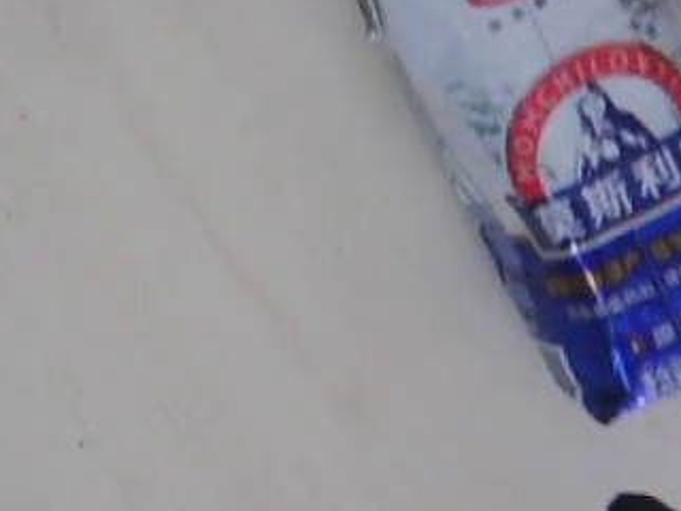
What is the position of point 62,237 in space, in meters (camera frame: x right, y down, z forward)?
(-0.064, -0.004, 0.241)

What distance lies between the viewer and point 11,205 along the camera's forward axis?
0.241m

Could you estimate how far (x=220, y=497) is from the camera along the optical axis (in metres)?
0.247

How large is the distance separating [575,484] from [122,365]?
0.108m

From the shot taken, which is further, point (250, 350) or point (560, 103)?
point (250, 350)

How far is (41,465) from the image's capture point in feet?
0.818

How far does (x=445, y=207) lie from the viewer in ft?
0.767

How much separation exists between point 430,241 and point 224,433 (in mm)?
66

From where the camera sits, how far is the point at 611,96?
0.602 ft

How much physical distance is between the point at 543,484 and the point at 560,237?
76 millimetres

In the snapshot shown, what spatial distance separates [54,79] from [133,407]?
0.078 metres

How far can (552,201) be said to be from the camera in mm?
187

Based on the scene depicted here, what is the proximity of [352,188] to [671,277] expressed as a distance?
7.5cm

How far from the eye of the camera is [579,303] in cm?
19.1

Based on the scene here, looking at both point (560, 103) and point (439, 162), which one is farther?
point (439, 162)

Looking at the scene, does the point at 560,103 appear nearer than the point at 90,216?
Yes

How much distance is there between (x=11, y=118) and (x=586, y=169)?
130 mm

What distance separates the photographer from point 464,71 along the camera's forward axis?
7.45 inches

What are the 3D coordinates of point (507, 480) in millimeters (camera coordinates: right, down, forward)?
(38, 51, 241)

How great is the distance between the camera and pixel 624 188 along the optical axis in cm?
18.5

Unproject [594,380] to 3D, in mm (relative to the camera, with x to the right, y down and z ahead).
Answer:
(47, 23, 196)
